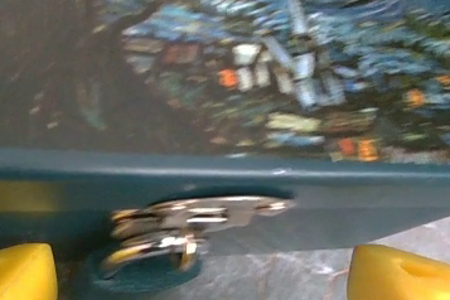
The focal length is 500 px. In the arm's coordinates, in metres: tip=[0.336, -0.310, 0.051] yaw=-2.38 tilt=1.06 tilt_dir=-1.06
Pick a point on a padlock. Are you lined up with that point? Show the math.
Padlock: at (129, 279)
Going straight down, the gripper lands at: (201, 267)
Error right in the picture ≈ -0.012 m
Error up in the picture ≈ -0.001 m
Picture right, in the arm's axes = (cos(yaw), sin(yaw)) = (cos(-2.38), sin(-2.38)) = (-0.724, -0.690)
Picture up, in the arm's axes = (-sin(yaw), cos(yaw)) = (0.690, -0.724)
Move = error right × picture right + error up × picture up = -0.012 × (-0.724, -0.690) + (-0.001) × (0.690, -0.724) = (0.008, 0.009) m
New position = tip + move = (0.336, -0.310) + (0.008, 0.009) = (0.344, -0.301) m
Distance to move = √(0.008² + 0.009²) = 0.012 m
Lined up (within 0.02 m)? 0.012 < 0.02, so yes
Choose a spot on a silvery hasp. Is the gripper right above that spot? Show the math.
Silvery hasp: at (196, 219)
Going straight down, the gripper lands at: (201, 267)
Error right in the picture ≈ -0.010 m
Error up in the picture ≈ 0.003 m
Picture right, in the arm's axes = (cos(yaw), sin(yaw)) = (cos(-2.38), sin(-2.38)) = (-0.724, -0.690)
Picture up, in the arm's axes = (-sin(yaw), cos(yaw)) = (0.690, -0.724)
Move = error right × picture right + error up × picture up = -0.010 × (-0.724, -0.690) + 0.003 × (0.690, -0.724) = (0.009, 0.005) m
New position = tip + move = (0.336, -0.310) + (0.009, 0.005) = (0.345, -0.305) m
Distance to move = √(0.009² + 0.005²) = 0.010 m
Lined up (within 0.02 m)? 0.010 < 0.02, so yes
